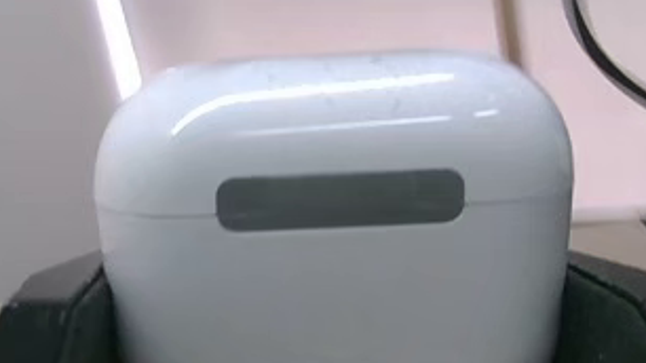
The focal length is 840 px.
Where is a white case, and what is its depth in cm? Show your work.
Pixel: (338, 231)
Edges: (105, 258), (566, 235)
Size in pixels = sqrt((566 - 105)^2 + (258 - 235)^2) = 462 px
True size ≈ 4.8 cm
Distance from the camera = focal length * true size / size in pixels = 840 * 4.8 / 462 = 8.7 cm
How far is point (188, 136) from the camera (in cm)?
8.2
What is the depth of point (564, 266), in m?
0.088
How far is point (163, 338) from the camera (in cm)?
9.0
